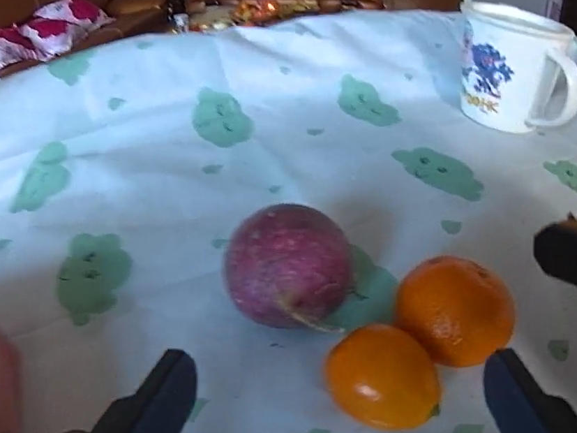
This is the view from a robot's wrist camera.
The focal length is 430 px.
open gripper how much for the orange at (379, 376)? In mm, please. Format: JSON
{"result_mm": 34}

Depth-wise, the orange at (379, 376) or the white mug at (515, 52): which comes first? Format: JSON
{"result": "orange"}

